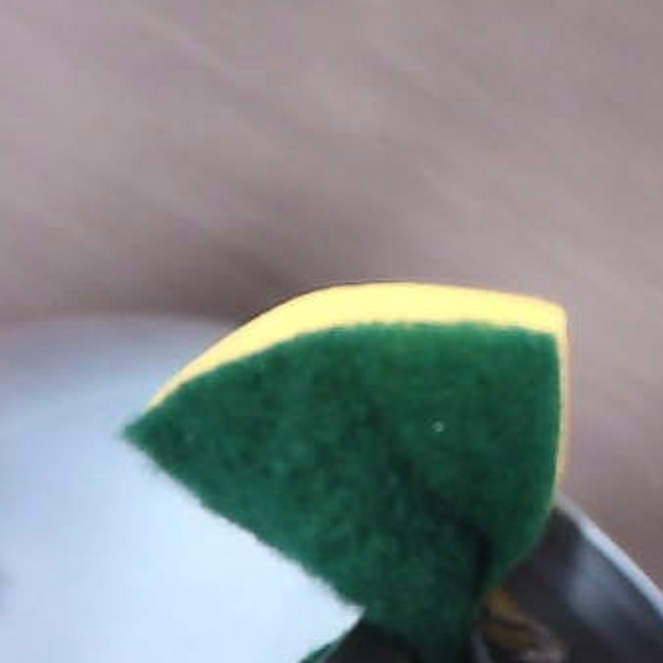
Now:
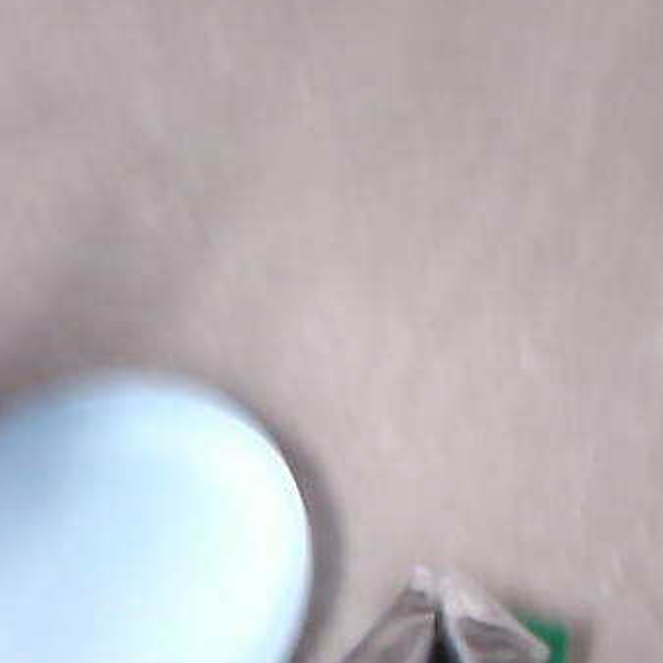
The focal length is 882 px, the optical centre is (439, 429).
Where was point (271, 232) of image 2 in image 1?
[524, 188]
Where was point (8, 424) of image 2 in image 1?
hidden
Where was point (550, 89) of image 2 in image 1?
out of view
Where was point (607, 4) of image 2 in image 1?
out of view
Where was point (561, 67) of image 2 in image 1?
out of view
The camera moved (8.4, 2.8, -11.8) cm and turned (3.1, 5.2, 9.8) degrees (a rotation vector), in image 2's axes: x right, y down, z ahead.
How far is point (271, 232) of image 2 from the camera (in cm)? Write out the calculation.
Match in image 1: (524, 188)
Lens distortion: small
Without the rotation = (524, 188) rotated by (-3.1, -5.2, -9.8) degrees = (406, 235)
Parallax in x = 406 - 271 = 135 px
Pixels from centre = 406 - 439 = -33 px
Depth = (focal length × move right - pixels from centre × move ahead) / parallax = (882 × 8.4 - (-33) × (-11.8)) / 135 = (7408.8 - 389.4) / 135 = 7019.4 / 135 = 52.0 cm
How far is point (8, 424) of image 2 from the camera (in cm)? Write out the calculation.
Match in image 1: hidden, so can't triangulate
Depth by eye ≈ 43.3 cm
